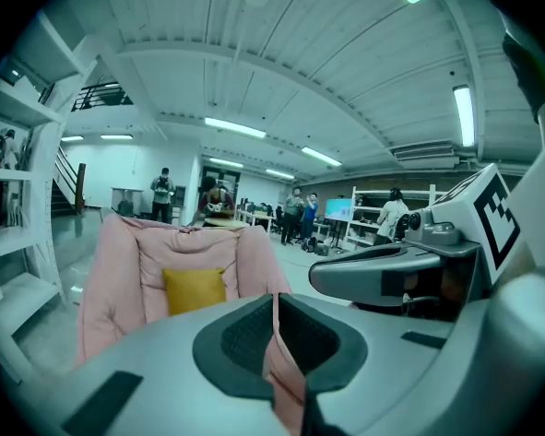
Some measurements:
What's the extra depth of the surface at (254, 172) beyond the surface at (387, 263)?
4.94 m
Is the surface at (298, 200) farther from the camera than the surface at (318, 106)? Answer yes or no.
Yes
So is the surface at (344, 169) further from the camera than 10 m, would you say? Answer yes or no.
No
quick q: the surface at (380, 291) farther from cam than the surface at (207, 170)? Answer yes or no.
No
